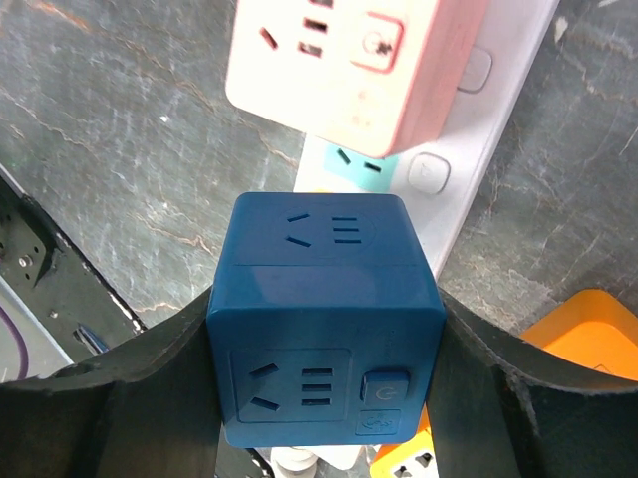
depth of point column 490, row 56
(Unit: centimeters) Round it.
15
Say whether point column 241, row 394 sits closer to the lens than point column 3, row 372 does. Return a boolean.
True
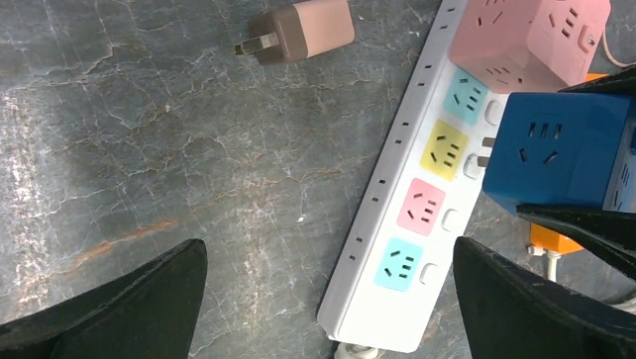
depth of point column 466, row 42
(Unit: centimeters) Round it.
26
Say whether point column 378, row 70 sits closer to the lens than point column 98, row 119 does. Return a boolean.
False
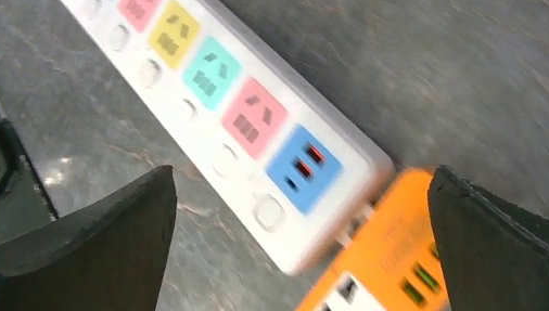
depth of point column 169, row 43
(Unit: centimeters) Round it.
30
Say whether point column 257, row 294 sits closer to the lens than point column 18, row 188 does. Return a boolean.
True
